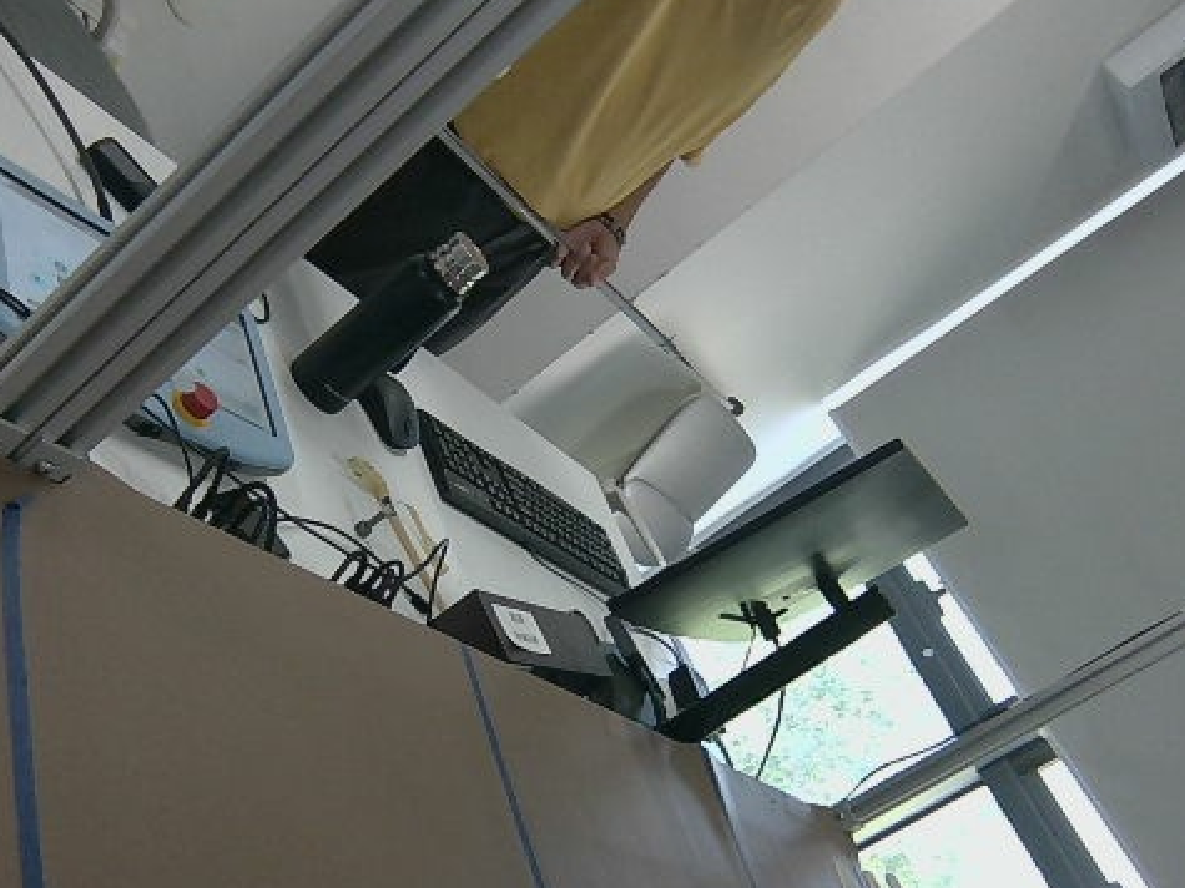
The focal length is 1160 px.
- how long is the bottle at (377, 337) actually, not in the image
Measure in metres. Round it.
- Roughly 0.23 metres.
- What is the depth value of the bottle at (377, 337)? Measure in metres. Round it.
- Roughly 1.17 metres.
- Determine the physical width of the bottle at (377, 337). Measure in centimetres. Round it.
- Roughly 7 centimetres.
